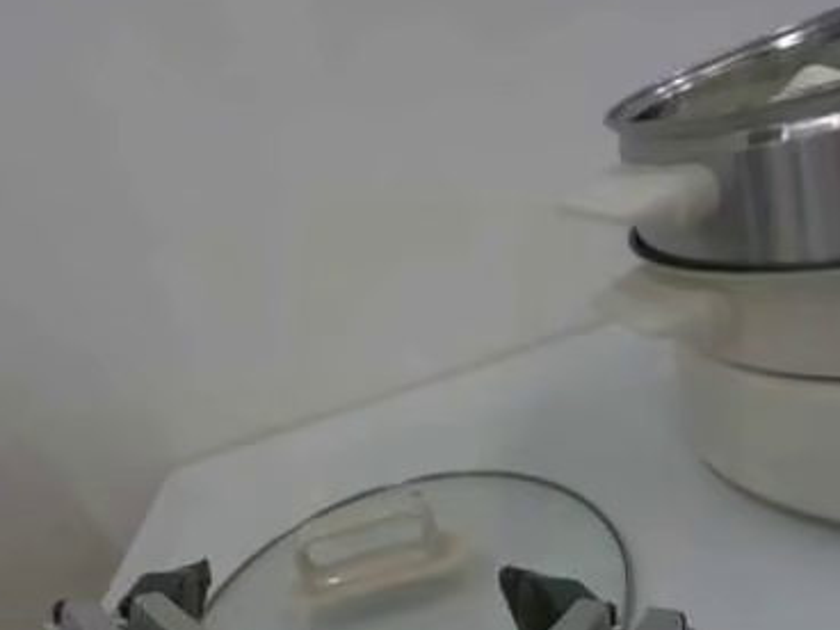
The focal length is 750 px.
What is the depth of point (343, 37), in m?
0.645
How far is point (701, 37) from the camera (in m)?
0.628
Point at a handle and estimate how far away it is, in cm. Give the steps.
Pixel: (640, 197)
Endpoints: (574, 196), (717, 196)
Span in pixels = 717 - 574 = 143 px
Actual span: about 6.9 cm
Depth = focal length * actual span / span in pixels = 750 * 6.9 / 143 = 36.2 cm
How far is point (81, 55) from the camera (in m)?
0.664
